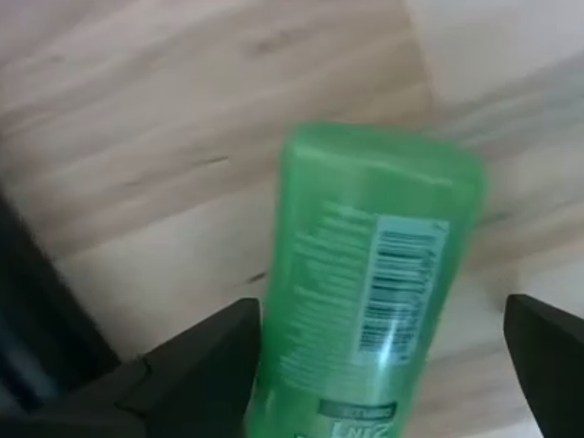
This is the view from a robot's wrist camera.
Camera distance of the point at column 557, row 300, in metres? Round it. around 0.11 metres
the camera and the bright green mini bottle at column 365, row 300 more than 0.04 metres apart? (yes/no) yes
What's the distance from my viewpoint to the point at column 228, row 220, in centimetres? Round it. around 12 centimetres
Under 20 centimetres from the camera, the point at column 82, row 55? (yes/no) yes
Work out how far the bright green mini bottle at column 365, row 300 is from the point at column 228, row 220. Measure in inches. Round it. around 2 inches
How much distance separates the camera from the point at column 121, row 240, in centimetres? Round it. around 13 centimetres
